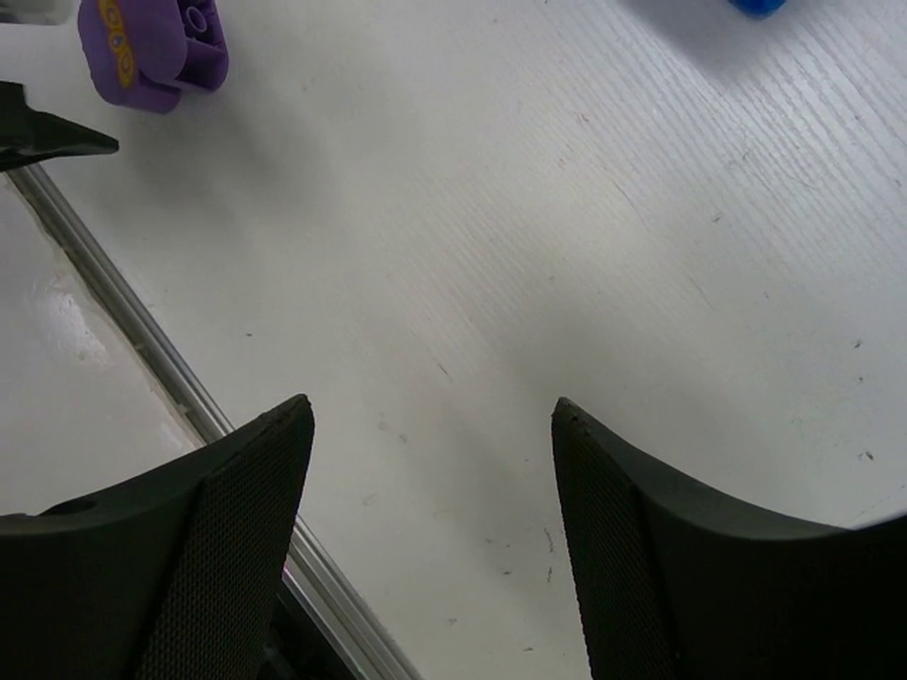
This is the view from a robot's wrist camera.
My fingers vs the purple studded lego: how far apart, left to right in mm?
left by 163 millimeters

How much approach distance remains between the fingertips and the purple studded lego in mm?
approximately 239 millimeters

